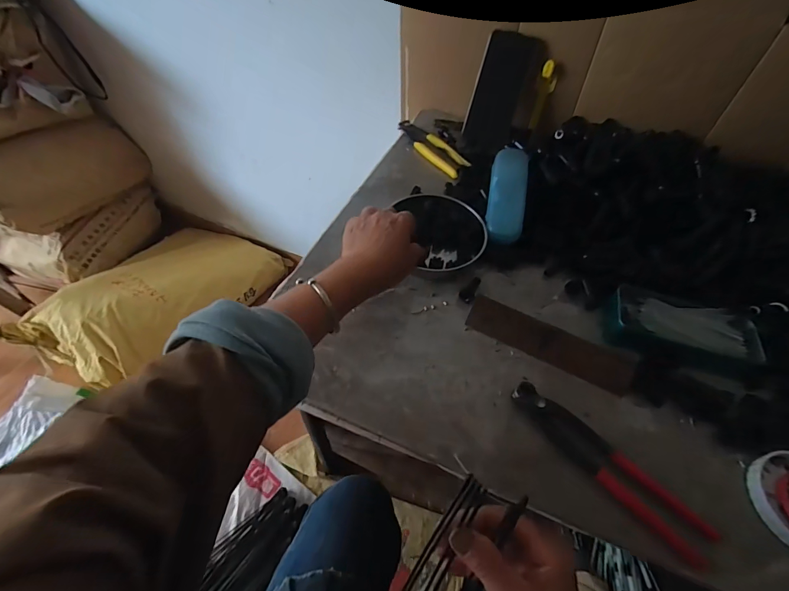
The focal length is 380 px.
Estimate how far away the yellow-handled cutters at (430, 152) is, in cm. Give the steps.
Opposite edges: (398, 123), (459, 170)
Real span ≈ 13.3 cm
Span in pixels = sqrt((459 - 398)^2 + (170 - 123)^2) = 77 px
Depth = focal length * real span / span in pixels = 380 * 13.3 / 77 = 65.6 cm
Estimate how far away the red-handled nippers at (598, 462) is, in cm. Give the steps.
Opposite edges: (511, 396), (706, 566)
Real span ≈ 24.2 cm
Span in pixels = sqrt((706 - 511)^2 + (566 - 396)^2) = 259 px
Depth = focal length * real span / span in pixels = 380 * 24.2 / 259 = 35.5 cm
